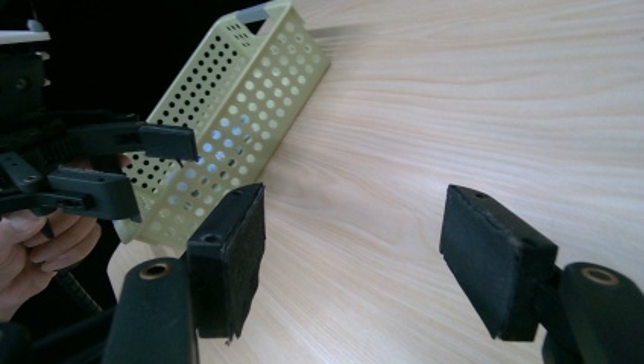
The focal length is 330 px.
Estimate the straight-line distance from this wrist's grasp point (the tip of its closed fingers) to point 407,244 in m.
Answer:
0.124

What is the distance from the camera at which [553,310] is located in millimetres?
64

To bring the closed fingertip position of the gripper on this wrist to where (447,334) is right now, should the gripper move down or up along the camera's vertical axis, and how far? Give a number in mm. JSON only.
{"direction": "down", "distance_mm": 77}

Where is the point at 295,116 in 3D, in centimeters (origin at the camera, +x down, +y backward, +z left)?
(-7.5, -37.9, 3.0)

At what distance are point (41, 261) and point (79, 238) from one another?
0.028m

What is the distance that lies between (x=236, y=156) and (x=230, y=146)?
0.044ft

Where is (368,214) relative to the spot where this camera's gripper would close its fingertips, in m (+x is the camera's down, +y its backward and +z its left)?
(0.019, -0.140, -0.027)

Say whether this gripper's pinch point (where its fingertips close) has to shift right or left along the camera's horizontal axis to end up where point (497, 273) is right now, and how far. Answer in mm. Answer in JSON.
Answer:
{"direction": "right", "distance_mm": 31}

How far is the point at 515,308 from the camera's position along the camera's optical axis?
7.0 cm

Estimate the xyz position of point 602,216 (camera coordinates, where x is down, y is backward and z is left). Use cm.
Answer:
(1.7, -16.2, -13.9)

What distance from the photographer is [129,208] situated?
17.0 cm

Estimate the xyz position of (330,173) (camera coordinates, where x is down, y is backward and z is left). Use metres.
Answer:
(-0.007, -0.302, -0.008)

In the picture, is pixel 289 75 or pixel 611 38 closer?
pixel 611 38

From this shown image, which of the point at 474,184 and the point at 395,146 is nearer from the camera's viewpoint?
the point at 474,184

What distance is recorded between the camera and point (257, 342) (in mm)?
261

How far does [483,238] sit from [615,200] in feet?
0.437

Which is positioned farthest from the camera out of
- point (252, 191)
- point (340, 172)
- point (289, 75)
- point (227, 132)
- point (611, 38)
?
point (289, 75)

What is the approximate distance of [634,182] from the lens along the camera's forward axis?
0.526ft

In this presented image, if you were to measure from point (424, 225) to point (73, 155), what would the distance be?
0.244 m

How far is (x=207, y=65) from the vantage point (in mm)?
489

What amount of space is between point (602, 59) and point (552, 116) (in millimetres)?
44

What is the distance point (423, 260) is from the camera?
0.685 ft

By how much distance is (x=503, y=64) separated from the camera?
240mm

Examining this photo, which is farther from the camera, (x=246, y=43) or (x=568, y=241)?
(x=246, y=43)

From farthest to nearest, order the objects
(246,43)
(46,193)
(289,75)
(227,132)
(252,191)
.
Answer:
(246,43)
(289,75)
(227,132)
(46,193)
(252,191)

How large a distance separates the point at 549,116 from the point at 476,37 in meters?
0.104

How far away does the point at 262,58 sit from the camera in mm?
332
